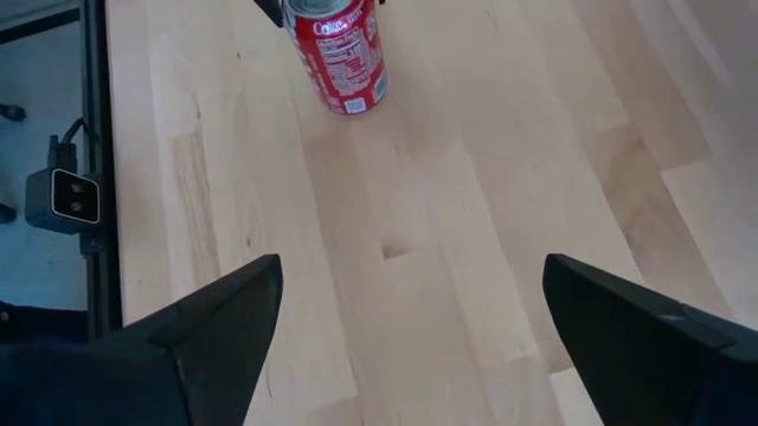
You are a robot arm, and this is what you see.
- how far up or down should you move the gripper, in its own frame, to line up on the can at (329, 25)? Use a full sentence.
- The up/down move of the end effector in its own frame that lines it up with the can at (329, 25) is 8 cm up.
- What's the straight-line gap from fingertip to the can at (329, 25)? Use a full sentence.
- Measured from the fingertips, the can at (329, 25) is 21 cm away.
